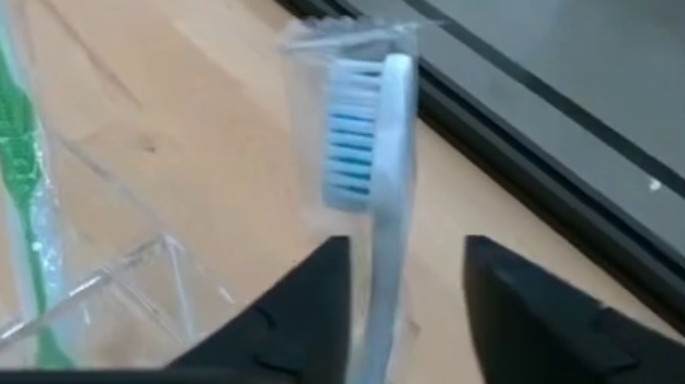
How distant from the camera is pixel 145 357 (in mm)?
207

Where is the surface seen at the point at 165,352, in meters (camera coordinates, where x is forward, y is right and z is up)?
(0.209, -0.065, -0.059)

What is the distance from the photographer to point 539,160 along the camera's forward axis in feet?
0.862

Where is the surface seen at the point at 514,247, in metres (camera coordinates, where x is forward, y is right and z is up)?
(0.253, 0.079, -0.025)

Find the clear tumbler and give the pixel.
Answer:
(26,287)

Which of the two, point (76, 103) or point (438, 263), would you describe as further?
point (76, 103)

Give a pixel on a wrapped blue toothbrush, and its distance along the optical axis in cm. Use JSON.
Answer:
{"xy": [371, 177], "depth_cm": 9.6}

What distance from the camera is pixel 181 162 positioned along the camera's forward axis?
0.263 metres

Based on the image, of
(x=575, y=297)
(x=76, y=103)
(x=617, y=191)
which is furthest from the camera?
(x=617, y=191)

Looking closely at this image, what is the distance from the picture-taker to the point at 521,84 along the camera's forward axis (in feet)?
5.427

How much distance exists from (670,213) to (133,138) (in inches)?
58.28

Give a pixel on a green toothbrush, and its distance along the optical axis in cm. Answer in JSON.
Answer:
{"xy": [9, 108], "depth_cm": 15.2}

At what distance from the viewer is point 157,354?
0.208 m

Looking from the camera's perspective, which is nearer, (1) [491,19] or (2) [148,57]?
(2) [148,57]

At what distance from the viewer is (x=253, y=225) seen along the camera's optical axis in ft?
0.807

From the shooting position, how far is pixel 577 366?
0.063 meters

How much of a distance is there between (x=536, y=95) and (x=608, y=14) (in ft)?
1.979

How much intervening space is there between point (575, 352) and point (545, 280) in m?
0.021

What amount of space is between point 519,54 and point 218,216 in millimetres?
1680

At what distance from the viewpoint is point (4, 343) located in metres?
0.201
